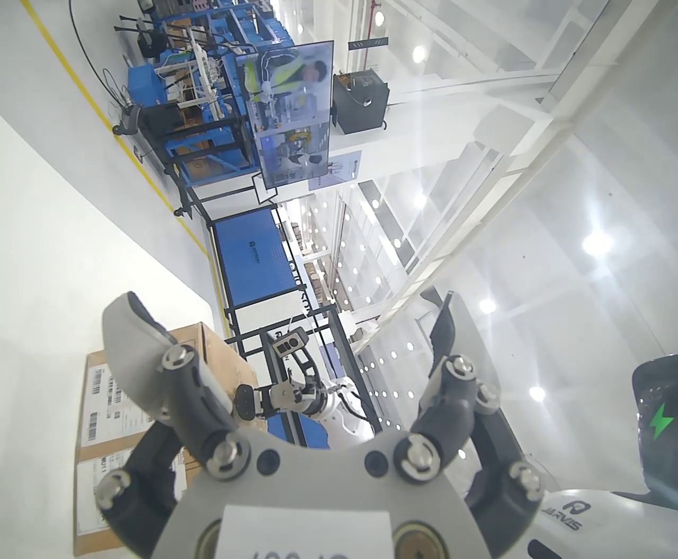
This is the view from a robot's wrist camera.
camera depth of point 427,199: 626 centimetres
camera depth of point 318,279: 662 centimetres
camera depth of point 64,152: 128 centimetres
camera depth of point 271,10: 423 centimetres
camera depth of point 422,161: 451 centimetres
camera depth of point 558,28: 339 centimetres
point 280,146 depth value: 267 centimetres
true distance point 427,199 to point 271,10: 494 centimetres
